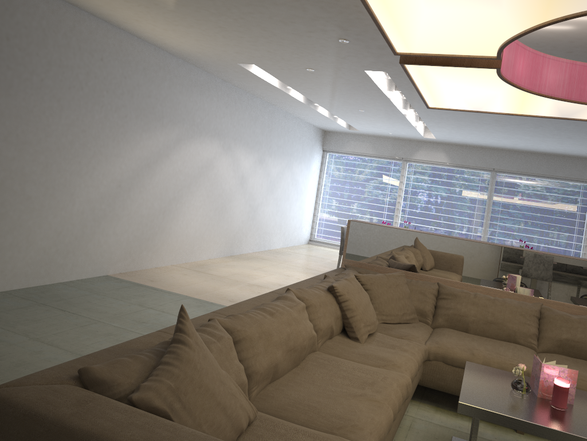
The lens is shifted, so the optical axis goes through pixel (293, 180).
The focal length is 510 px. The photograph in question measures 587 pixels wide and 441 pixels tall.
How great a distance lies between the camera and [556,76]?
275 centimetres

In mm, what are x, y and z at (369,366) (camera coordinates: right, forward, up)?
(379, 2529, -924)

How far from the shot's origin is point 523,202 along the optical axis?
976 cm

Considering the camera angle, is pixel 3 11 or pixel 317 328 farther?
pixel 3 11

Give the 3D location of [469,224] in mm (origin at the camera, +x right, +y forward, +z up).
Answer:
(3499, 10093, -880)

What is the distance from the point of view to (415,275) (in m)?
3.97

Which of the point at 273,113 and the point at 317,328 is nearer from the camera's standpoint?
the point at 317,328

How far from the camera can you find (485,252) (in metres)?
3.80

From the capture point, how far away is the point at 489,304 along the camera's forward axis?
3492 millimetres

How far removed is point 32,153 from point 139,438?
376cm

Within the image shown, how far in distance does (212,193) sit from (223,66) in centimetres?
188

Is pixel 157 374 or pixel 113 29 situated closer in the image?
pixel 157 374

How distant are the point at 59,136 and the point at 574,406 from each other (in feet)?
14.0

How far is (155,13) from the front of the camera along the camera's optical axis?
4.34 metres

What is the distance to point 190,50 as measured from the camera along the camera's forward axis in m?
5.51

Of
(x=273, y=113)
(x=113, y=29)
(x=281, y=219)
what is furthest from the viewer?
(x=281, y=219)

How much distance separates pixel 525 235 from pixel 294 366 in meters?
8.55

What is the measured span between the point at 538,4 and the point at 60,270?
14.9ft

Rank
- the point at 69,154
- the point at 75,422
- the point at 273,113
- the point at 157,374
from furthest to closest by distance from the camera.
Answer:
1. the point at 273,113
2. the point at 69,154
3. the point at 157,374
4. the point at 75,422

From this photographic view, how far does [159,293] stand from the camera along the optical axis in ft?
16.1

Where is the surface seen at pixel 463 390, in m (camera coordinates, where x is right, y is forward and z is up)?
(0.78, 2.32, -0.96)

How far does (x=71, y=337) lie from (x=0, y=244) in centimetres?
127

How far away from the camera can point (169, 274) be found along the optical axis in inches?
230
